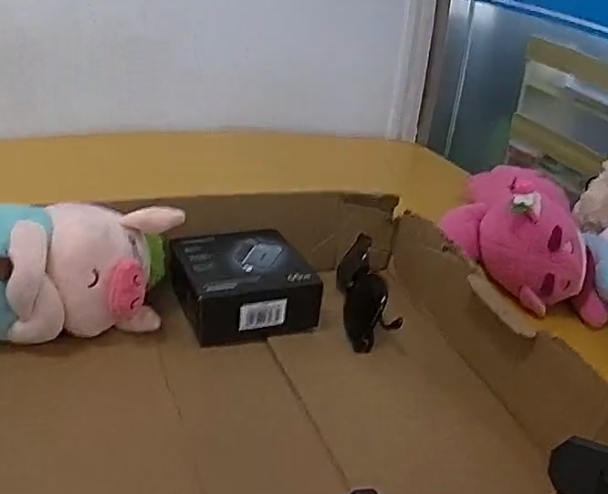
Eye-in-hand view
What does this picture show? It shows a cardboard tray with a plush pig, a black box and a shiny black object in it, and a bright pink plush toy lying just outside.
Say which is more distant from the camera: the shallow brown cardboard tray at <494, 344> or the pink-and-teal plush pig at <37, 280>. The shallow brown cardboard tray
Distance of the small black printed box at <247, 285> from the lens? A rough figure will do. 40 cm
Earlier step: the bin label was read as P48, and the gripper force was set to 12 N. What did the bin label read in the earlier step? The bin label read P48.
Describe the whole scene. A shallow cardboard tray sits on a yellow surface, holding a pink plush pig in teal, a black printed box with a barcode label, and a shiny black object with a curved shape. Outside the tray on the right lies a bright pink plush toy, with part of another fluffy item at the edge. Behind them are a pale wall and a bluish area with yellowish strips.
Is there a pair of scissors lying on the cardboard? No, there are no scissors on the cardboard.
